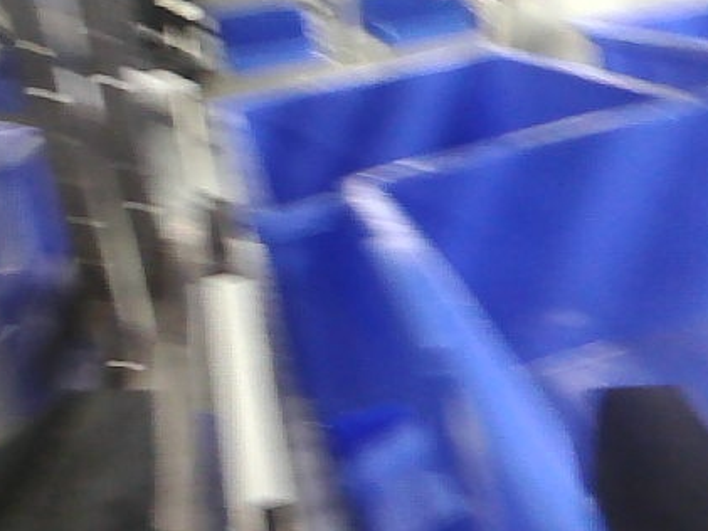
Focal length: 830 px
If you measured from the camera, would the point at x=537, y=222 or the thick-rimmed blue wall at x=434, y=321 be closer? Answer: The thick-rimmed blue wall at x=434, y=321
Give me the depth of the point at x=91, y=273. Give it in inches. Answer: 31.3 in
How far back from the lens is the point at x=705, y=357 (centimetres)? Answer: 55.1 cm
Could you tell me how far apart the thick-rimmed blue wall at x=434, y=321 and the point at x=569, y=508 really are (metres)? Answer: 0.102 m
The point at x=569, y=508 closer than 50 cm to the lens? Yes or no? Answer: Yes
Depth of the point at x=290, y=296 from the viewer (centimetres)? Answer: 57.0 cm
